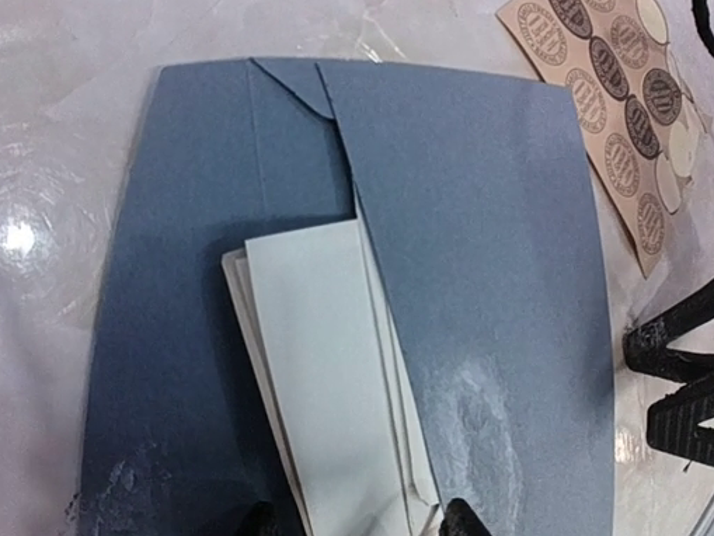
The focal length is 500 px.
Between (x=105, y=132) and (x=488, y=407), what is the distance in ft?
0.360

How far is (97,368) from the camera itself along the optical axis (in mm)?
82

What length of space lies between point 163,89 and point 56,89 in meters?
0.022

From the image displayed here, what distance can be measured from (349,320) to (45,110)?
0.243 feet

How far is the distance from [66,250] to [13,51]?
43 millimetres

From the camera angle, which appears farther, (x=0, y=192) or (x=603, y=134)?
(x=603, y=134)

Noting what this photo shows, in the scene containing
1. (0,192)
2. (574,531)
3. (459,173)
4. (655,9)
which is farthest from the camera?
(655,9)

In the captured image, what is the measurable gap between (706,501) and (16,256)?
12.68 inches

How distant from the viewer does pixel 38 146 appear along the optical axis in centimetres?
7.8

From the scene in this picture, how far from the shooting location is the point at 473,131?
12.8cm

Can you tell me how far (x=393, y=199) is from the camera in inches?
4.45

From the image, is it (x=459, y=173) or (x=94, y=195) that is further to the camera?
(x=459, y=173)

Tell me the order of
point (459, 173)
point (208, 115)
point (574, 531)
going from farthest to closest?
1. point (574, 531)
2. point (459, 173)
3. point (208, 115)

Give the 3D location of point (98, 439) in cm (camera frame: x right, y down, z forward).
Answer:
(-4.8, 3.2, 8.1)

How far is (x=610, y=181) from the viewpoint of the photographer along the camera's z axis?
159mm

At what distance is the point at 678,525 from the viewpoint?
192 mm

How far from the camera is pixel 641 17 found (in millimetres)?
187

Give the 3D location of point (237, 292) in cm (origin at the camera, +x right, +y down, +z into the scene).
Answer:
(-2.3, 0.5, 9.2)

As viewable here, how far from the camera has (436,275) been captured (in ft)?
0.381

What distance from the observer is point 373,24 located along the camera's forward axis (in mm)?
115

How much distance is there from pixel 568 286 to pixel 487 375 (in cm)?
4.3

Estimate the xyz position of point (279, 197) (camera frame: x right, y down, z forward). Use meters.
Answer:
(-0.016, -0.015, 0.101)

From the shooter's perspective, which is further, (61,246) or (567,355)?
(567,355)
